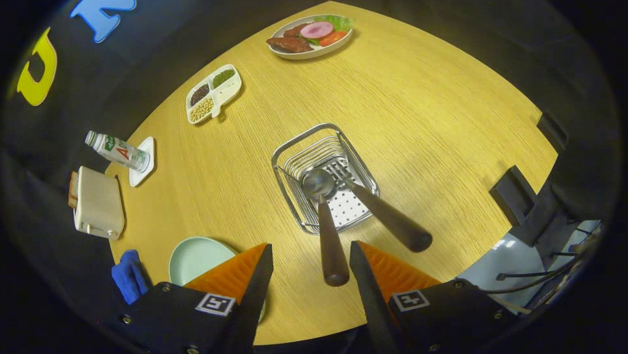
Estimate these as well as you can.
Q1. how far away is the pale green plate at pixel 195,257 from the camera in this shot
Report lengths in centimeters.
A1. 29.6 centimeters or so.

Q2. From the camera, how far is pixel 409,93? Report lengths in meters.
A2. About 0.284 meters.

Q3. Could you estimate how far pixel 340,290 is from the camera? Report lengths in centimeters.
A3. Depth: 22.7 centimeters.

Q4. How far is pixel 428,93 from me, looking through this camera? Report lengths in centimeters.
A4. I'd estimate 27.2 centimeters.

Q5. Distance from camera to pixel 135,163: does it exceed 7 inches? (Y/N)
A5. Y

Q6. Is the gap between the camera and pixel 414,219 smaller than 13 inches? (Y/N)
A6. Y

